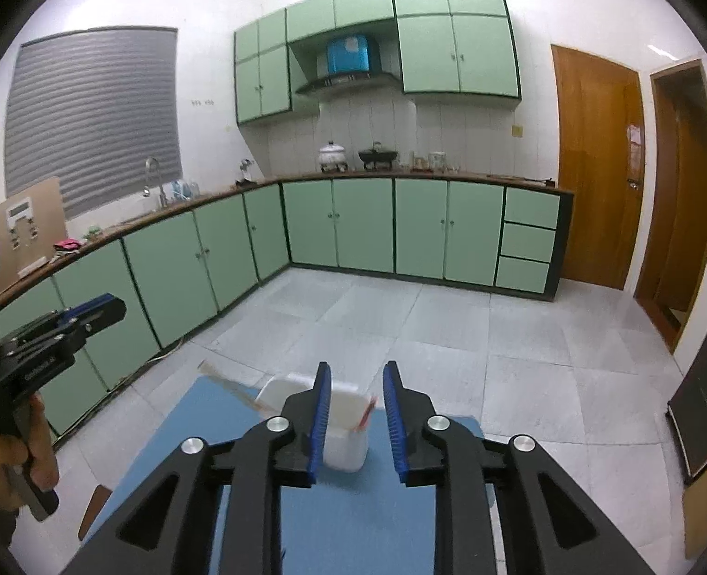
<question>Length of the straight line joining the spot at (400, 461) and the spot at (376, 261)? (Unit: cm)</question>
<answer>209.3cm.</answer>
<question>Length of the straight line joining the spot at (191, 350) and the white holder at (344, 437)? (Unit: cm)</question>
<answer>150.2cm.</answer>
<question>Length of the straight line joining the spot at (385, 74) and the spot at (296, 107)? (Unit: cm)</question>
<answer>82.3cm.</answer>
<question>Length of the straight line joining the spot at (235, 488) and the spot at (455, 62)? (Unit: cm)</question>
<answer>209.3cm.</answer>
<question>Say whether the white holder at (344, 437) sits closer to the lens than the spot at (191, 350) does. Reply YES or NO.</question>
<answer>YES.</answer>
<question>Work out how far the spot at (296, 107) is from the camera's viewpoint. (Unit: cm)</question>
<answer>199.3cm.</answer>
